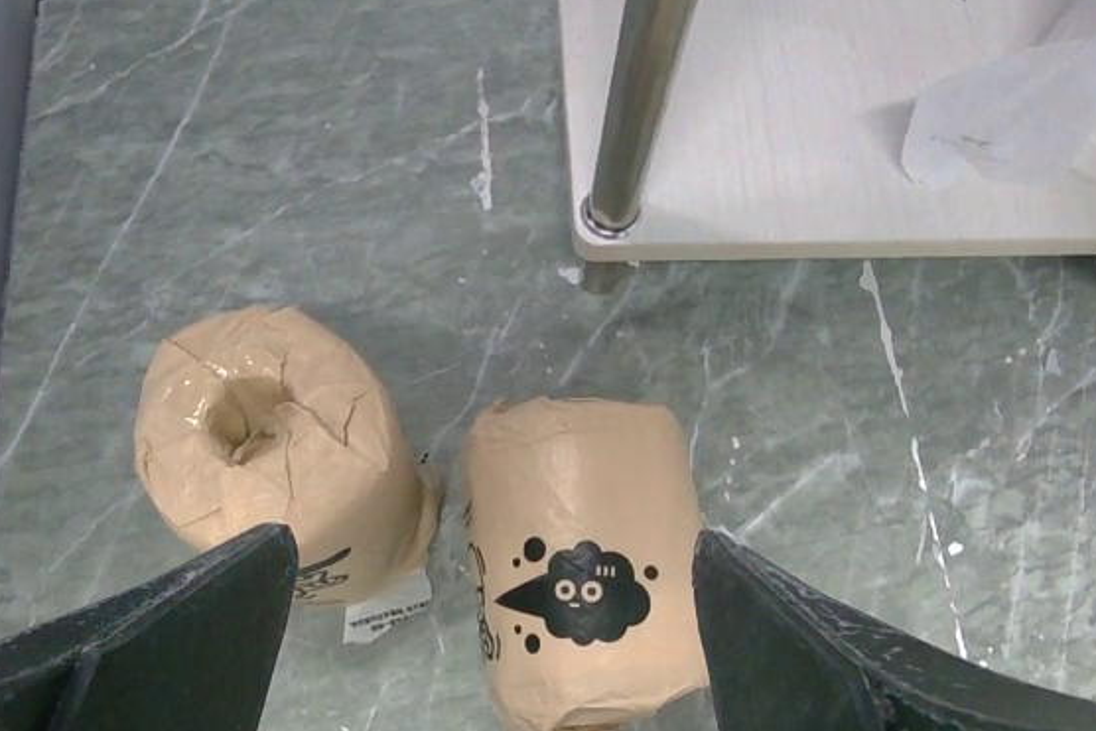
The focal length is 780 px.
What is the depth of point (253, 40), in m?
0.493
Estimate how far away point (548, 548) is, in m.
0.306
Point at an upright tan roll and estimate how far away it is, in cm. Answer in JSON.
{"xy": [271, 452], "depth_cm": 29.7}
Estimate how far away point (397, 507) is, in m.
0.338
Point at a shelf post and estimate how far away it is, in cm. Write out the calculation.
Pixel: (633, 95)
Endpoints: (608, 96), (663, 109)
Size in the image = sqrt((663 - 608)^2 + (109 - 96)^2) = 57 px
True size ≈ 2.3 cm
Depth = focal length * true size / size in the image = 780 * 2.3 / 57 = 31.5 cm
